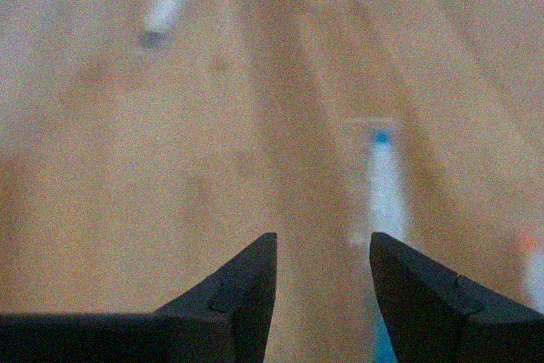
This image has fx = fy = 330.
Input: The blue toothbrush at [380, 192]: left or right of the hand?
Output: Right
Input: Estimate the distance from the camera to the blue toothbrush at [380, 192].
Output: 15.6 cm
